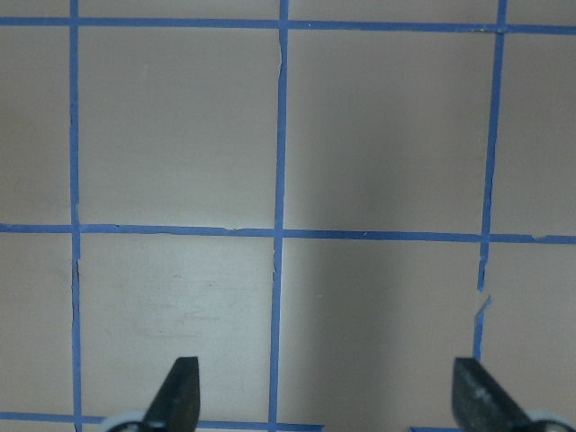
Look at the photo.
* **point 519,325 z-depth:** 49.5 centimetres.
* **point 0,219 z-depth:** 48.2 centimetres.
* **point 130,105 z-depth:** 46.1 centimetres.
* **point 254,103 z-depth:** 46.0 centimetres.
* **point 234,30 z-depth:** 44.8 centimetres.
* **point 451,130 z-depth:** 46.1 centimetres.
